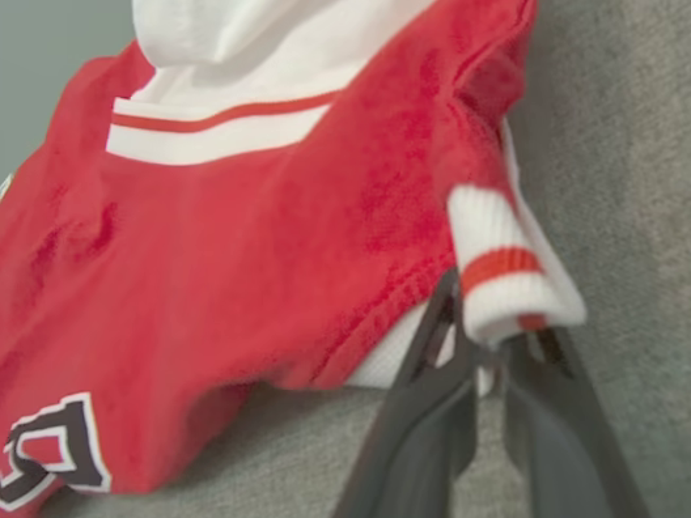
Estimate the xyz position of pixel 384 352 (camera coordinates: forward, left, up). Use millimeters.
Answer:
(111, -7, -16)

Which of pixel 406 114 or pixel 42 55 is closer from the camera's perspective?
pixel 406 114

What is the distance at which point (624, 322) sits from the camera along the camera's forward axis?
0.301ft

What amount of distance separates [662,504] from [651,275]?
32mm

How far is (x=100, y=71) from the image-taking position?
0.871 feet

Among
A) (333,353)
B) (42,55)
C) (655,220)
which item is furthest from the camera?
(42,55)

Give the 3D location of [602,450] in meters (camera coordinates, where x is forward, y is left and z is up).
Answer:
(0.065, -0.027, -0.020)

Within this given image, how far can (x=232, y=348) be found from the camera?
126mm

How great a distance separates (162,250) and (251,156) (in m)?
0.040

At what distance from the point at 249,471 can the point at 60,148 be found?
170 mm

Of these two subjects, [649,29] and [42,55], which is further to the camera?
[42,55]

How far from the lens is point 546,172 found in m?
0.111

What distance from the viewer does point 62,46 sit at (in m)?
0.769

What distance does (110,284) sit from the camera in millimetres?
200

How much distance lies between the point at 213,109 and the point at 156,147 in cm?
2.5

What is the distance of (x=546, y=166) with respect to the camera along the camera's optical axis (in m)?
0.112

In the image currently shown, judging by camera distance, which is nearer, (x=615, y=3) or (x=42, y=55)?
(x=615, y=3)

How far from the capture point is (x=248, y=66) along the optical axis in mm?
168

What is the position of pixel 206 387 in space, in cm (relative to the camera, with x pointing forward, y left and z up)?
(13.0, 2.6, -2.4)

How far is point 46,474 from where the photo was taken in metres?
0.174

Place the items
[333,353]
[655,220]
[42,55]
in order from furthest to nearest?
[42,55]
[333,353]
[655,220]

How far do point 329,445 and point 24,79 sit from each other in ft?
2.659

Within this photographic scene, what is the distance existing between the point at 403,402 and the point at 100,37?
0.776 m
